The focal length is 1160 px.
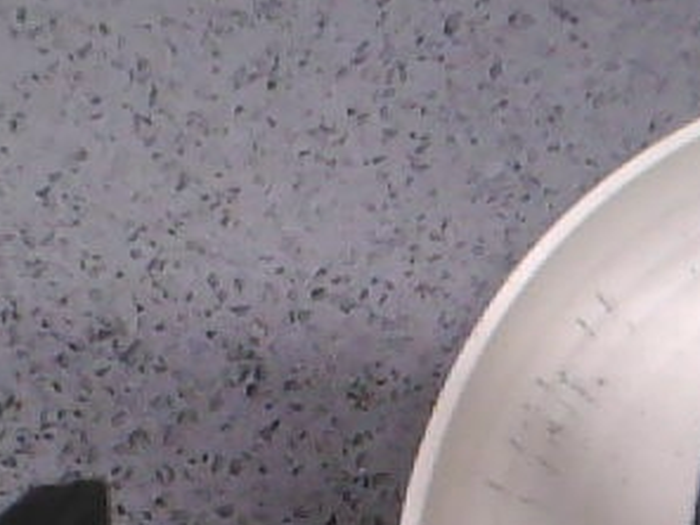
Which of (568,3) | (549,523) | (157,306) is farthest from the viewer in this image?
(568,3)

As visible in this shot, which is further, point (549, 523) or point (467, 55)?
point (467, 55)

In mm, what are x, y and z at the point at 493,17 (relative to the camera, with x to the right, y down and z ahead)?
(29, -50, 235)

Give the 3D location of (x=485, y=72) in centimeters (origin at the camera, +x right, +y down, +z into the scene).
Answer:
(2.7, -3.8, 23.1)

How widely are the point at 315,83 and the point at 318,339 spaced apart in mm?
53

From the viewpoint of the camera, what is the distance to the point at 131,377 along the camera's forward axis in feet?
0.691

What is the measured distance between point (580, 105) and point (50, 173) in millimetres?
104

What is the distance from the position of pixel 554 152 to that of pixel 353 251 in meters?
0.044

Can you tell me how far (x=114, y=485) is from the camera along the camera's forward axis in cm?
20.3

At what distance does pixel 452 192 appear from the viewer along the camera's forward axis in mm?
222

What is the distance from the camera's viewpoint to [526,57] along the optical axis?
0.760 feet

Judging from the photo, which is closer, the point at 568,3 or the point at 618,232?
the point at 618,232

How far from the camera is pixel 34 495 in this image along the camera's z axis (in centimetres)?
10.7

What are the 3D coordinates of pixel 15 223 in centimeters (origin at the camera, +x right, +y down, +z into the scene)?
(-6.3, -0.7, 22.3)

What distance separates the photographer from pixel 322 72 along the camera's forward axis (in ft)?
0.763

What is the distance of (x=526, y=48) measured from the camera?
0.233 m

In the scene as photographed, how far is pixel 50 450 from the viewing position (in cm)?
20.6

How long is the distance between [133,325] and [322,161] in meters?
0.048

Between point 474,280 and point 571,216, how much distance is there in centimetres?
3.2

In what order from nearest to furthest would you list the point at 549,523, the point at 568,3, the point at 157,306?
the point at 549,523
the point at 157,306
the point at 568,3

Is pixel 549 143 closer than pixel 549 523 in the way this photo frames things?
No

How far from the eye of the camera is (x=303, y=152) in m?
0.226
